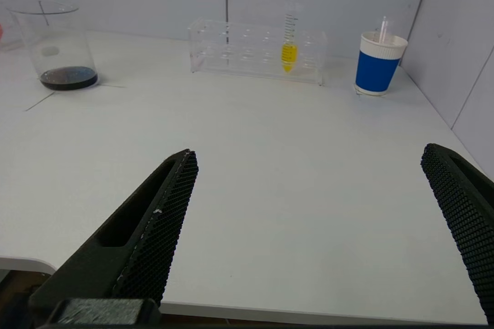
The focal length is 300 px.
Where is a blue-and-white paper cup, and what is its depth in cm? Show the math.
Position in the image: (381, 55)
Edges: (373, 95), (384, 42)
Span in the image = √((384 - 373)² + (95 - 42)²) = 54 px
Physical span ≈ 8.9 cm
Distance = focal length · physical span / span in the image = 300 · 8.9 / 54 = 49.4 cm
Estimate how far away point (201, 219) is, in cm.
27.1
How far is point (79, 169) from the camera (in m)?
0.306
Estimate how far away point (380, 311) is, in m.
0.217
